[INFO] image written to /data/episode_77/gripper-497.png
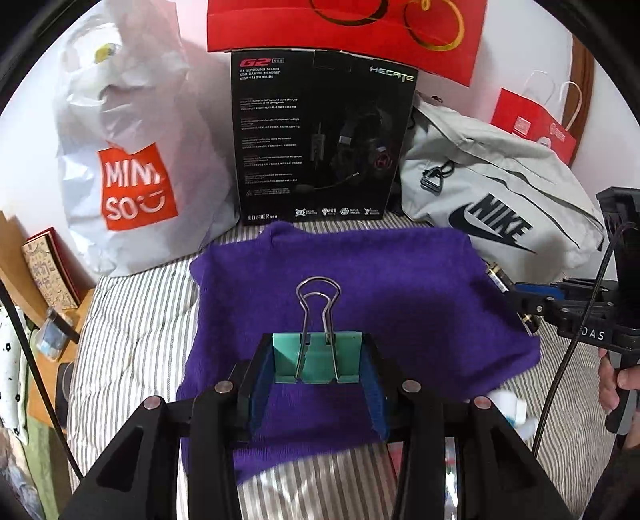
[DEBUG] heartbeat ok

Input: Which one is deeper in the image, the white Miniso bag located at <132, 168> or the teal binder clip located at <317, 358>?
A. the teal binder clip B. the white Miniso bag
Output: B.
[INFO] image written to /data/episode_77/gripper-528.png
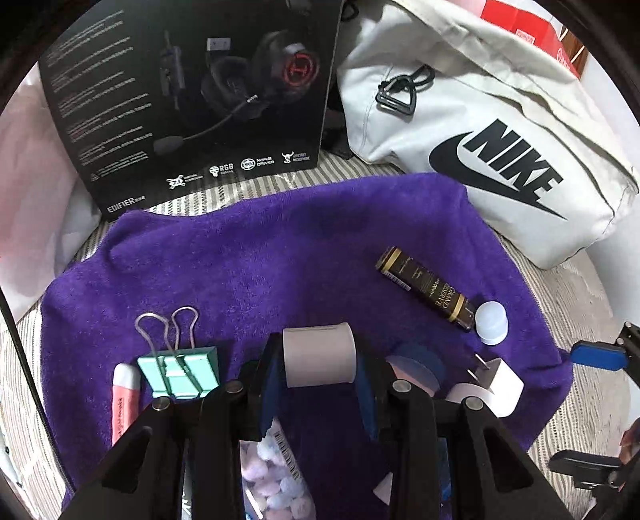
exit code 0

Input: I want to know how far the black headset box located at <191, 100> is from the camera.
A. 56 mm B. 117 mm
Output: B.
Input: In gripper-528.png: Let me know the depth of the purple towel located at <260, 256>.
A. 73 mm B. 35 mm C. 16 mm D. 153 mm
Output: D.
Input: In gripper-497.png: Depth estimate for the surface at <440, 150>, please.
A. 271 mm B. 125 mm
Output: A.
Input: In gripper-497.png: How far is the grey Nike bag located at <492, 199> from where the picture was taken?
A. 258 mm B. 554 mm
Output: A.
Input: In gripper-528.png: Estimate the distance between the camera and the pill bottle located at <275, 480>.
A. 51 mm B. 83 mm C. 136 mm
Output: B.
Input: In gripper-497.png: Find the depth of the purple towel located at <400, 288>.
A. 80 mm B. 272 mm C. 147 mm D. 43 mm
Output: B.
